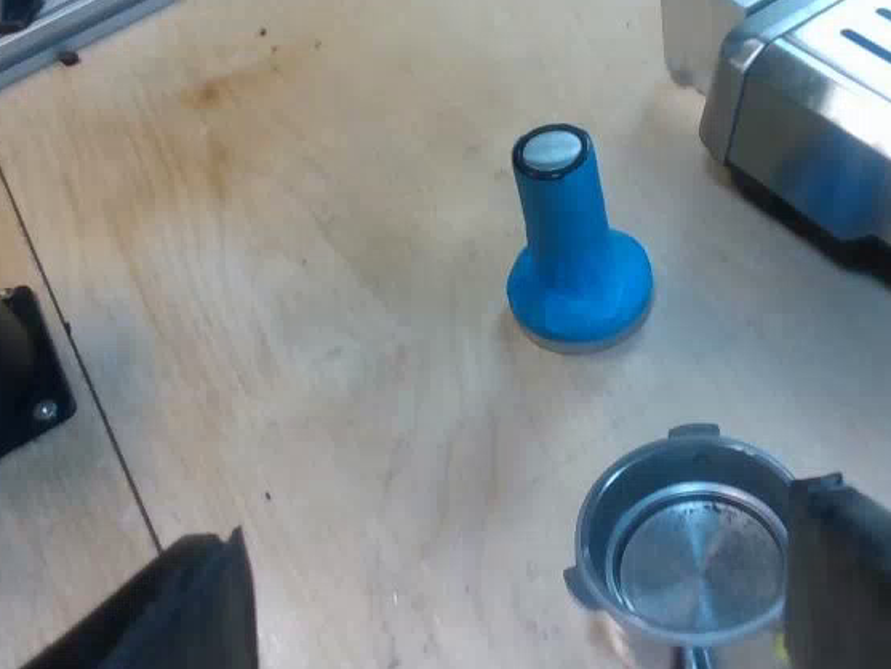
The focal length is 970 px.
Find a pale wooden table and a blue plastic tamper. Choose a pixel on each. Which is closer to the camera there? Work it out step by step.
Pale wooden table: pixel (328, 324), depth ≈ 36.3 cm
Blue plastic tamper: pixel (576, 252), depth ≈ 31.4 cm
Compare the depths: 31.4 < 36.3
Answer: blue plastic tamper
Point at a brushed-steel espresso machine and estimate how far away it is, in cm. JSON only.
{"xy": [824, 76], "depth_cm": 30.8}
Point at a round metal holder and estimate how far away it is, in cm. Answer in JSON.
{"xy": [685, 556], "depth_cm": 26.0}
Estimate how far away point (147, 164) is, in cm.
44.3
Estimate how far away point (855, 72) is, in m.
0.305
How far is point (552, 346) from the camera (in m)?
0.331
